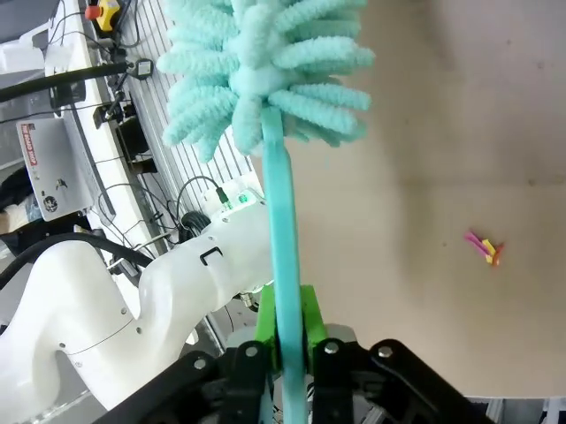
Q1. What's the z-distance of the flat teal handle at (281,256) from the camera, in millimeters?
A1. 108 millimeters.

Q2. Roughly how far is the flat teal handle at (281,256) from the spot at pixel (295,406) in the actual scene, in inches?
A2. 2.4 inches.

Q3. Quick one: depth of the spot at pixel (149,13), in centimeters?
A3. 59.4 centimeters.

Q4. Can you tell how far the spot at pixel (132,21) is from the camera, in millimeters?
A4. 642 millimeters.

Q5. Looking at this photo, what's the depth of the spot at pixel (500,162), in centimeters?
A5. 18.8 centimeters.

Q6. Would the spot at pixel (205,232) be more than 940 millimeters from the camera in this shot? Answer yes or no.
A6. No.

